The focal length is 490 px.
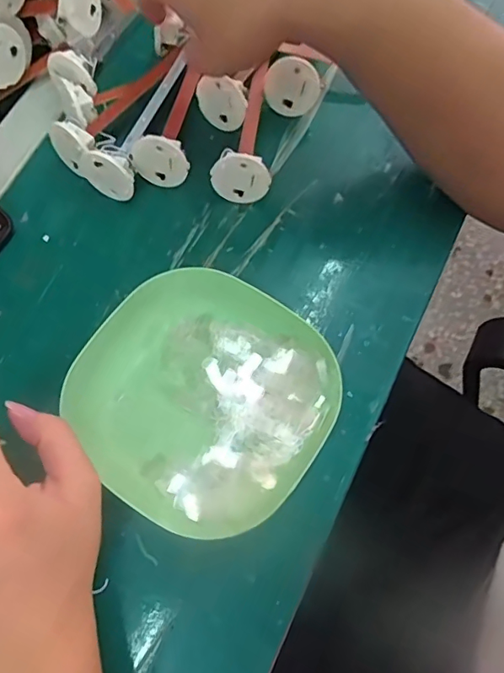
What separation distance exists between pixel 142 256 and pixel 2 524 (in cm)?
20.5

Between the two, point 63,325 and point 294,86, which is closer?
point 63,325

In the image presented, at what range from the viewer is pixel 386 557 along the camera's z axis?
0.462m

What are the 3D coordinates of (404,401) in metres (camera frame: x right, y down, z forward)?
(0.168, 0.076, 0.557)

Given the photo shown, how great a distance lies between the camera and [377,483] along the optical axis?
0.511 meters

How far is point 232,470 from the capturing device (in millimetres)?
274

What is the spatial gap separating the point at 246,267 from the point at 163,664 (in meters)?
0.246

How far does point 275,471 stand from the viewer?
27.3cm

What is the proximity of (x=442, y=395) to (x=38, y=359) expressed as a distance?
436 millimetres

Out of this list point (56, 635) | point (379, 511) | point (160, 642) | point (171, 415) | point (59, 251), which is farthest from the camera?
point (379, 511)

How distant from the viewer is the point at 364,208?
1.195 feet

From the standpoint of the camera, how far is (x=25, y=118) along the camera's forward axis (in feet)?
1.260

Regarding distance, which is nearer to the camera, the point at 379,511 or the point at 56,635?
the point at 56,635

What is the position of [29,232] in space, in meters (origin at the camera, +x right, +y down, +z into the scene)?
(-0.156, -0.071, 0.341)

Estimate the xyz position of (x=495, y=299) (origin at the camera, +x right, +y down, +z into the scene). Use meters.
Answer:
(0.529, -0.069, 1.152)

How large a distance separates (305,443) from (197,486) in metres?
0.067

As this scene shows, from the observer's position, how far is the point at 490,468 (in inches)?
19.98

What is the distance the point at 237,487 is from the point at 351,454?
73 mm

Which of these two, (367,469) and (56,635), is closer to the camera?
(56,635)

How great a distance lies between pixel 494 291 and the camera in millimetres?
1146

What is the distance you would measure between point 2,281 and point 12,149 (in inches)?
4.51

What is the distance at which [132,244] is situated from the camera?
1.114 feet

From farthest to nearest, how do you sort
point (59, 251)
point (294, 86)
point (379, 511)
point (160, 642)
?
point (379, 511) → point (294, 86) → point (59, 251) → point (160, 642)
